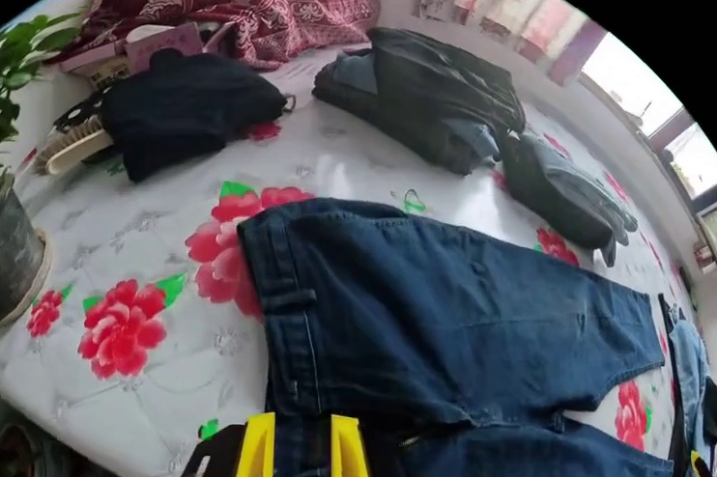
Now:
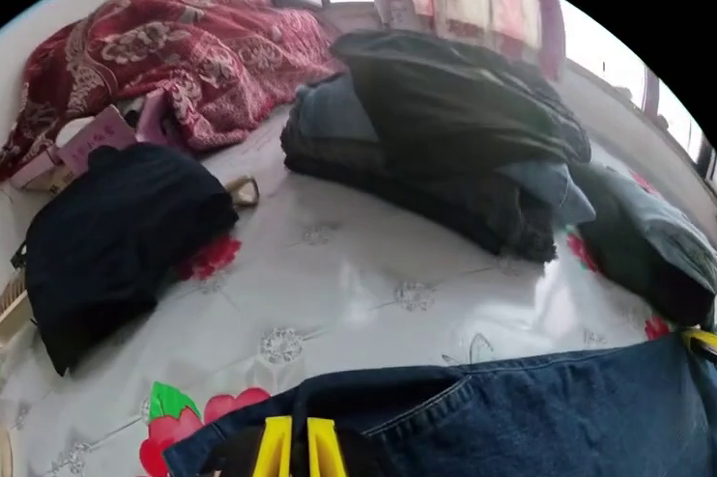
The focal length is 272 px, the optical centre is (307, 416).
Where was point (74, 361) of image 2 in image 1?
[146, 174]
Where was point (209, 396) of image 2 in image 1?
[263, 187]
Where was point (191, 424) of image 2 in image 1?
[252, 199]
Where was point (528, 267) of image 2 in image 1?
[452, 175]
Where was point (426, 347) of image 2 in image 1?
[383, 188]
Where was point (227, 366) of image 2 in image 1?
[275, 177]
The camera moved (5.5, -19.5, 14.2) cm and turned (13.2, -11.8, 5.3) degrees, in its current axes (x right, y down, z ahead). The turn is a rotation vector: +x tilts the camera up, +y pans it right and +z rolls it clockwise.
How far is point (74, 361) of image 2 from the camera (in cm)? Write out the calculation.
Same point in image 1: (146, 174)
Lens distortion: too large to triangulate
Estimated depth ≈ 22.4 cm
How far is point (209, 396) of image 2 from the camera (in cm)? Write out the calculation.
Same point in image 1: (263, 187)
Lens distortion: too large to triangulate
Estimated depth ≈ 18.6 cm
